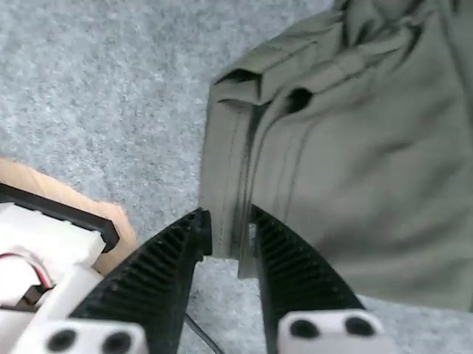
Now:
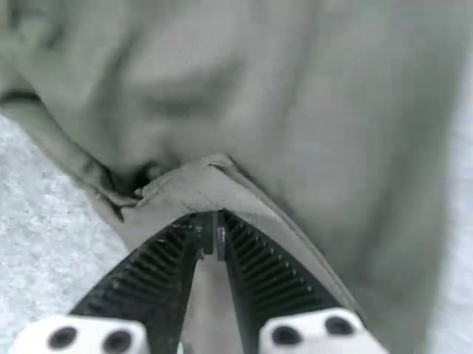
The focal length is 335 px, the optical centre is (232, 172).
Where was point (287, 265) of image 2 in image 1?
on the gripper
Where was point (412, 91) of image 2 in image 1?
out of view
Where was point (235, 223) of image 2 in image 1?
moved
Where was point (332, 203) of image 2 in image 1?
out of view
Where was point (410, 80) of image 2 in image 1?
out of view
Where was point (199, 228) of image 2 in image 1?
moved
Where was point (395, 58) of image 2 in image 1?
out of view
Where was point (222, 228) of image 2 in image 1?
moved
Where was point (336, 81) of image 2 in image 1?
out of view
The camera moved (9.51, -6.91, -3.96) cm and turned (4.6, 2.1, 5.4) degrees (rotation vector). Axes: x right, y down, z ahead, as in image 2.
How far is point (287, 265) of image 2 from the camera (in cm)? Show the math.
Match in image 1: it moves with the camera, so can't triangulate
Depth by eye ≈ 10.0 cm
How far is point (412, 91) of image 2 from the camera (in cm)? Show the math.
Match in image 1: out of view, so can't triangulate
Depth by eye ≈ 11.8 cm
